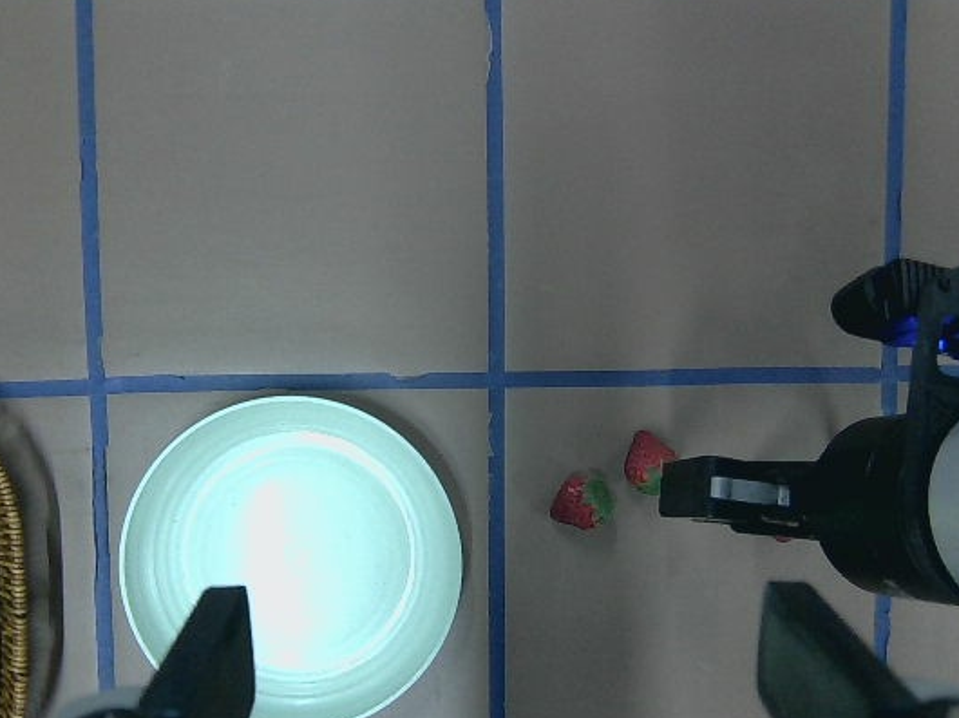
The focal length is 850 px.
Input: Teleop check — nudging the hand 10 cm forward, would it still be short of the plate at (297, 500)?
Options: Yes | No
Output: Yes
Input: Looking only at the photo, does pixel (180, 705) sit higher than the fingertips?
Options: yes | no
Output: no
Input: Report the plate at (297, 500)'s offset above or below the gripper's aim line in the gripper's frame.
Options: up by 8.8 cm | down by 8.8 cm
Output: down by 8.8 cm
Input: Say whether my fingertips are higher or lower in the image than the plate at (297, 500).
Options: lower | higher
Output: lower
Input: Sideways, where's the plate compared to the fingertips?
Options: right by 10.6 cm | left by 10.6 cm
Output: left by 10.6 cm
